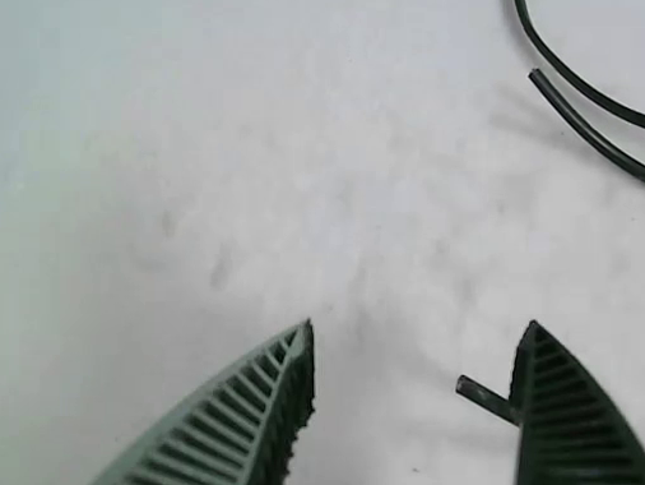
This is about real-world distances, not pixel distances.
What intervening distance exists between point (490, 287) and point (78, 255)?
0.144 metres

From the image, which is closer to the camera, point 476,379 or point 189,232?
point 476,379

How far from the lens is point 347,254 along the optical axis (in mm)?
192

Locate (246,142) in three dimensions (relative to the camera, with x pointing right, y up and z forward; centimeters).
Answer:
(-2.9, 3.8, 22.0)

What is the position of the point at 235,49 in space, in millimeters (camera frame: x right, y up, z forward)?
(-37, 81, 243)

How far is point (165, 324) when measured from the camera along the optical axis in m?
0.193

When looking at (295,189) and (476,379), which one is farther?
(295,189)

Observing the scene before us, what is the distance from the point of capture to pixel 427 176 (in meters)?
0.199

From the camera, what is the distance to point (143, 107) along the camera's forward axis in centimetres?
23.8

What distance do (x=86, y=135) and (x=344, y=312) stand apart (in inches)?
5.22

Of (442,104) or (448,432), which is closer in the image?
(448,432)

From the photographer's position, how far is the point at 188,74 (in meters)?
0.241

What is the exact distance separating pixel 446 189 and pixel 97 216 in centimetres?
12.8

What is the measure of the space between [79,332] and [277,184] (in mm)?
84

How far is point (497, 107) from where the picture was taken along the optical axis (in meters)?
0.205

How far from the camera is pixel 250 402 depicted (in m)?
0.104

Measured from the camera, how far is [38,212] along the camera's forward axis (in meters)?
0.224

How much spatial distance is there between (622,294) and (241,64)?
16.7 cm

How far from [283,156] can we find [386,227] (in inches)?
1.96

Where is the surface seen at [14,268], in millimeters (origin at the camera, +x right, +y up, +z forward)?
(-112, -9, 215)

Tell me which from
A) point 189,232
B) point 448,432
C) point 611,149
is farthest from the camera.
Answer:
point 189,232

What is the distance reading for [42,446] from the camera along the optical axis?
184 mm

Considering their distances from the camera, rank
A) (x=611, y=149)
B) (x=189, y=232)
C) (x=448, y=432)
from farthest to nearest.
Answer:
(x=189, y=232)
(x=611, y=149)
(x=448, y=432)
